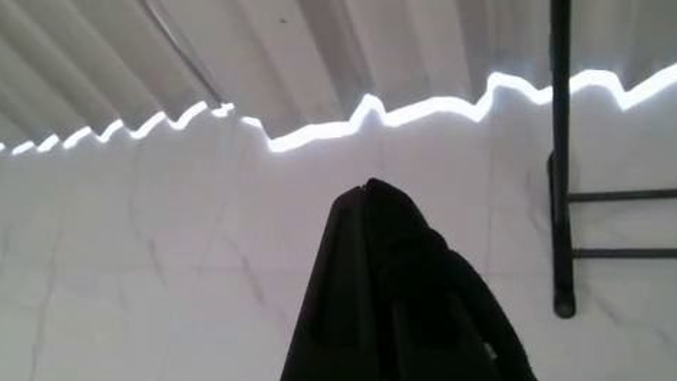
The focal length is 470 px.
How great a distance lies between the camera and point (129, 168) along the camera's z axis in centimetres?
167.2

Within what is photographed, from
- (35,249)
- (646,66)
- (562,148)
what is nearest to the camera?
(562,148)

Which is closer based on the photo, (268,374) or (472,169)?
(268,374)

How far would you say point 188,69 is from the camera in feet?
5.156

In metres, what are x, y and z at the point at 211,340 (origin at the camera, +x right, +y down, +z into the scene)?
(-0.322, 0.381, 1.159)

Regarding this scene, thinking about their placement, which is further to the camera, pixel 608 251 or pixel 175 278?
pixel 175 278

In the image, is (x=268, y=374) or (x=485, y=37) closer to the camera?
(x=268, y=374)

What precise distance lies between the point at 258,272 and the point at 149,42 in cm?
83.2

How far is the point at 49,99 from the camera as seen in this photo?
1.732 meters

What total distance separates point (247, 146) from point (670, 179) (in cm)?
114.3

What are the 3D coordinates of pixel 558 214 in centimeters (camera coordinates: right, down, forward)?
(45.0, 4.9, 96.1)

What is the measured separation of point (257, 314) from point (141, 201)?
660 mm

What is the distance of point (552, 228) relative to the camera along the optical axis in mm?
1011

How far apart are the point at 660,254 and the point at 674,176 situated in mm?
197

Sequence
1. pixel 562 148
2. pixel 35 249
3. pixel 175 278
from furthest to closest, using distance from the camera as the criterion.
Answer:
pixel 35 249 > pixel 175 278 > pixel 562 148

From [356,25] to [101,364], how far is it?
1.124 meters

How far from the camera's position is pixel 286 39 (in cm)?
126.8

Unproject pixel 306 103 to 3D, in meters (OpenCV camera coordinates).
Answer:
(-0.098, -0.262, 1.434)

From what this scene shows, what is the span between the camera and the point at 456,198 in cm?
118.3

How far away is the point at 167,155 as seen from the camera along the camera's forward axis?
164.1 cm

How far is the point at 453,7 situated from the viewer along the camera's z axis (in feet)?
3.589

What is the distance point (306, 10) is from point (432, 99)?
426 mm

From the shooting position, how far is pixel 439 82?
4.223 feet
